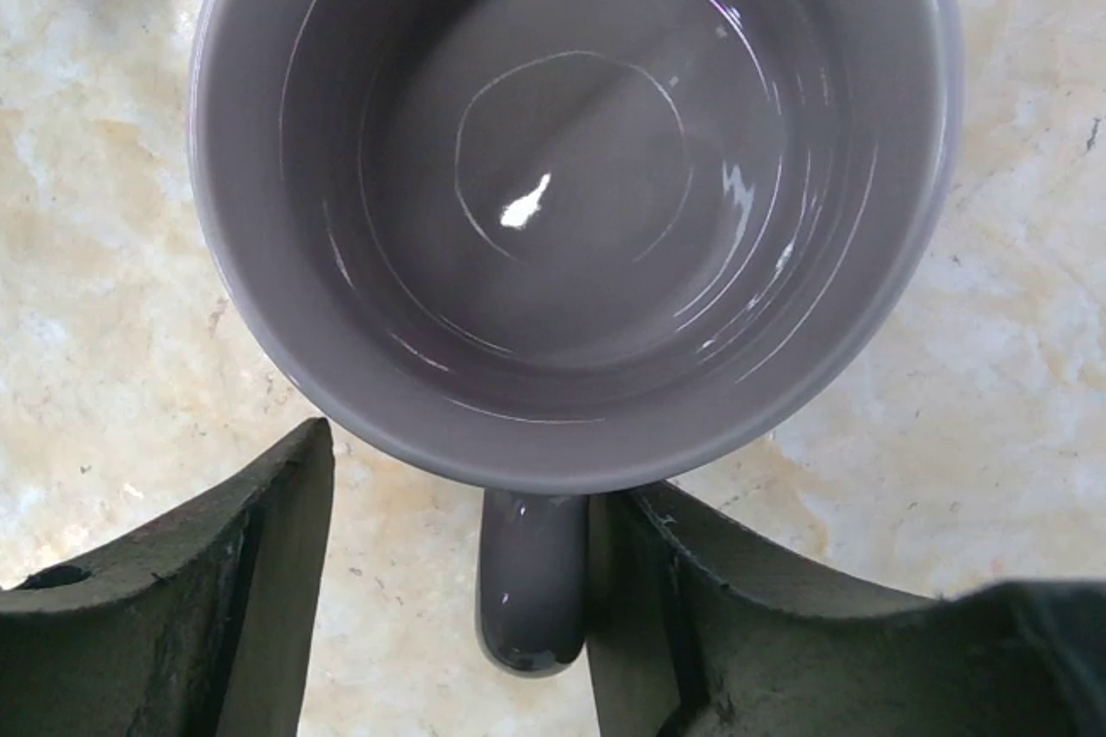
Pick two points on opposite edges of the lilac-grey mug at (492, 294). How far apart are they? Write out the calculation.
Physical size ~ 8.0 cm
Edges: (231, 294), (898, 294)
Apparent size = 898 - 231 = 667 px
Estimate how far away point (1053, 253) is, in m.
0.173
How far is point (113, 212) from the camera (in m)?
0.192
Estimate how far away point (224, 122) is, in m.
0.093
